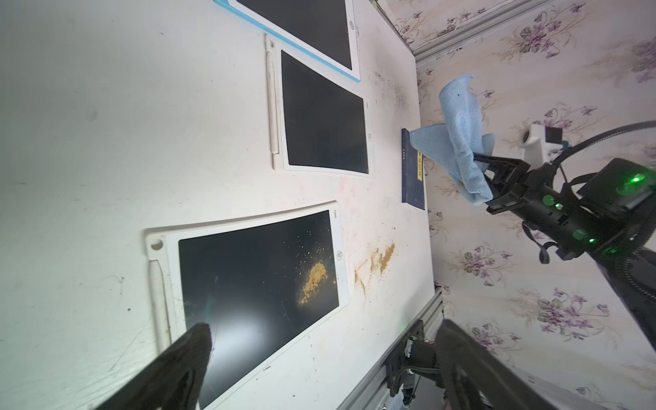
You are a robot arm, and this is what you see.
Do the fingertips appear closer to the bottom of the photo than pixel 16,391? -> No.
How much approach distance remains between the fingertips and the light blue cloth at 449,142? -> 33.8 cm ahead.
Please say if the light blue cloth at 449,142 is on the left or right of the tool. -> It's right for the light blue cloth at 449,142.
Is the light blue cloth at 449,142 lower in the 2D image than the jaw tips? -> No.
